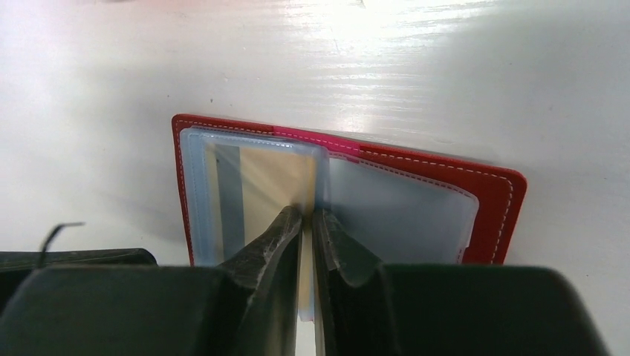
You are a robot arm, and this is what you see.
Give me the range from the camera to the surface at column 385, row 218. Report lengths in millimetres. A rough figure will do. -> 137 mm
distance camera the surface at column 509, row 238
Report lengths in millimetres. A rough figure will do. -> 121 mm
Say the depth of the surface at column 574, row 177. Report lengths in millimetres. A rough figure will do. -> 108 mm
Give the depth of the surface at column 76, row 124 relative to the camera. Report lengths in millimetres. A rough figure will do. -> 204 mm
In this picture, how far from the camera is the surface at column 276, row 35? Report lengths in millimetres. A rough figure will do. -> 133 mm
